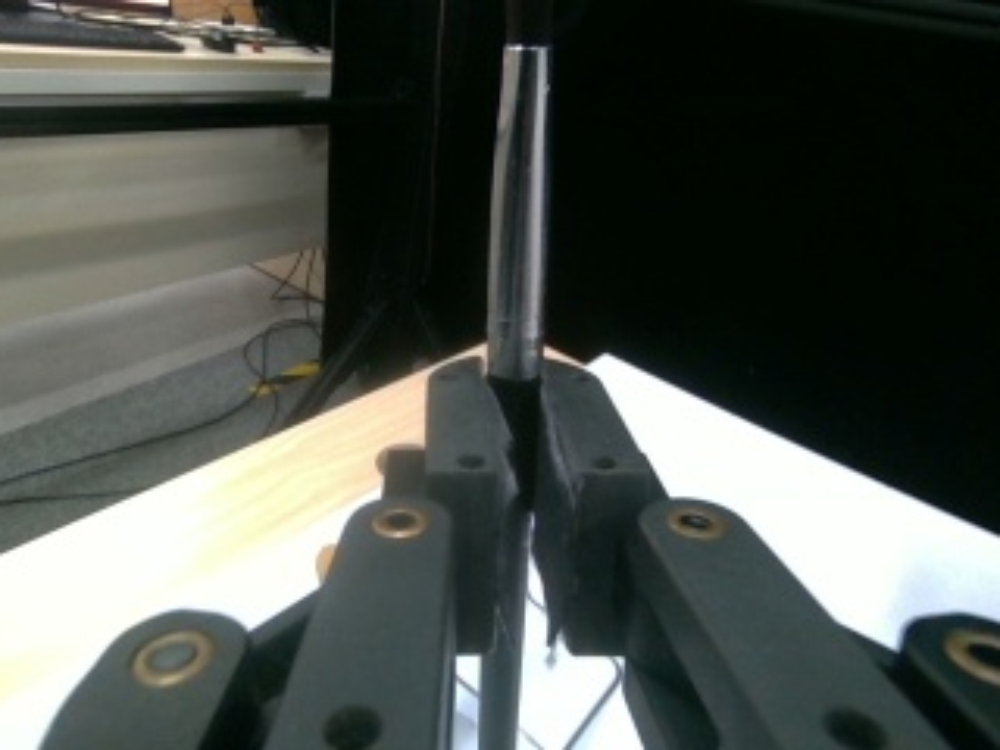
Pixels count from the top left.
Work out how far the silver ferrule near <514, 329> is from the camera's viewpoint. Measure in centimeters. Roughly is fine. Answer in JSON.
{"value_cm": 10}
